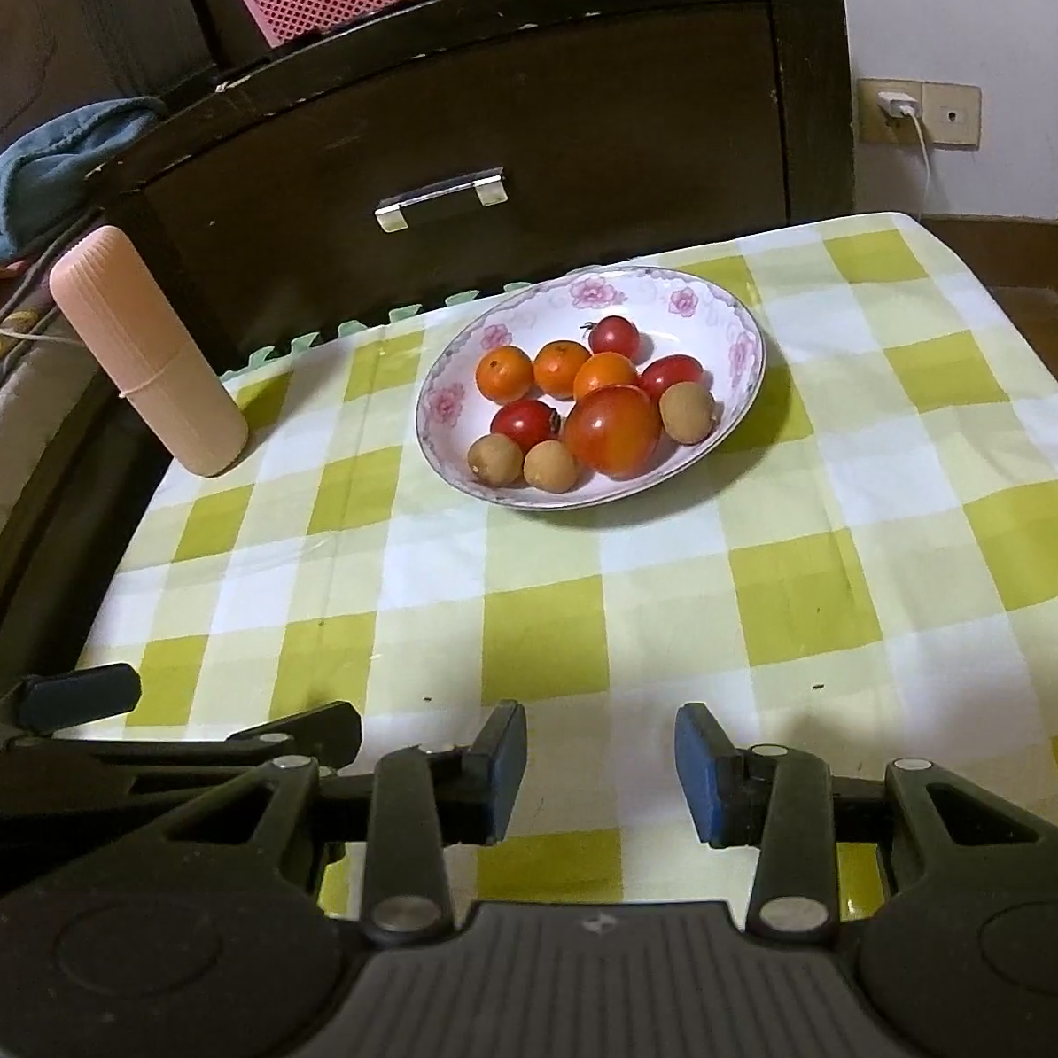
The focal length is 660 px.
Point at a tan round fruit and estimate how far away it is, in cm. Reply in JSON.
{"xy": [688, 407], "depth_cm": 28.7}
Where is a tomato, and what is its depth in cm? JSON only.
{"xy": [615, 427], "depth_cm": 28.2}
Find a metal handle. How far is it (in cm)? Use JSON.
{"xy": [452, 195], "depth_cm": 36.6}
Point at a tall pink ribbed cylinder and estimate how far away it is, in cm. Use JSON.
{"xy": [107, 295], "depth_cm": 27.1}
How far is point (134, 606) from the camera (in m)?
0.34
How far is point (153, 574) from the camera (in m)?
0.35
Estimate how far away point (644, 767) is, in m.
0.24
